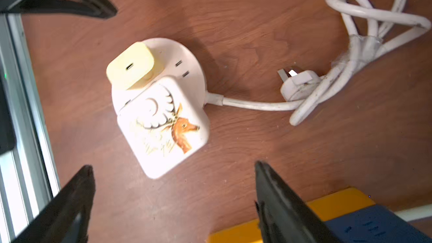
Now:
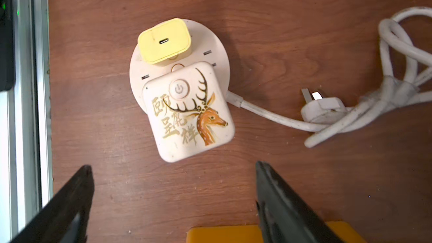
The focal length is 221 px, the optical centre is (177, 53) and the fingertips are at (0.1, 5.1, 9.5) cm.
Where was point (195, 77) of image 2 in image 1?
[160, 93]
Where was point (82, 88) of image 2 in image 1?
[78, 129]
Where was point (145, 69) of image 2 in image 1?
[125, 95]
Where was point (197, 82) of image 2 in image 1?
[163, 97]
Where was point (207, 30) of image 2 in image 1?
[174, 42]
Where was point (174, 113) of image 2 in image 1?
[150, 131]
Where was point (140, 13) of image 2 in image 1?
[114, 43]
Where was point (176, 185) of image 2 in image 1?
[184, 196]
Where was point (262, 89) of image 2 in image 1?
[241, 81]
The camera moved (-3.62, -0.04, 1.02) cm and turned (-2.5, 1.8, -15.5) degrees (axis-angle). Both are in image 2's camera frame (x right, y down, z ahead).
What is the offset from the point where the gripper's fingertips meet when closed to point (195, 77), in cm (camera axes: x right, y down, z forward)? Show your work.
Same point in image 1: (160, 93)
Lens distortion: small
Without the rotation = (160, 93) rotated by (2.5, -1.8, 15.5) degrees = (144, 76)
Shift in x = 144 - 195 = -51 px
Pixels from centre = 144 - 177 = -33 px
Depth = (focal length × move right - pixels from centre × move ahead) / shift = (221 × (-3.62) - (-33) × 1.02) / (-51) = (-800.02 - (-33.66)) / (-51) = -766.36 / (-51) = 15.0 cm
Right of the camera = (x - centre x) × depth / focal length = (195 - 177) × 15.0 / 221 = 1.2 cm
Down from the camera = (y - centre y) × depth / focal length = (77 - 53) × 15.0 / 221 = 1.6 cm
From the fingertips = (right, down, depth) - fingertips = (1.2, 1.6, 15.0) - (0.1, 5.1, 9.5) = (1.1, -3.5, 5.5) cm
If I closed now, would that point be between the fingertips? no
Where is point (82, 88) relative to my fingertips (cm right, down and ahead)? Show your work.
Same point in image 1: (78, 129)
Lens distortion: small
Without the rotation = (78, 129) rotated by (2.5, -1.8, 15.5) degrees = (55, 90)
Shift in x = 55 - 82 = -27 px
Pixels from centre = 55 - 177 = -122 px
Depth = (focal length × move right - pixels from centre × move ahead) / shift = (221 × (-3.62) - (-122) × 1.02) / (-27) = (-800.02 - (-124.44)) / (-27) = -675.58 / (-27) = 25.0 cm
Right of the camera ≈ -10.8 cm
Down from the camera ≈ 3.8 cm
From the fingertips = (right, down, depth) - fingertips = (-10.8, 3.8, 25.0) - (0.1, 5.1, 9.5) = (-10.9, -1.3, 15.5) cm
If I closed now, would that point be between the fingertips? no
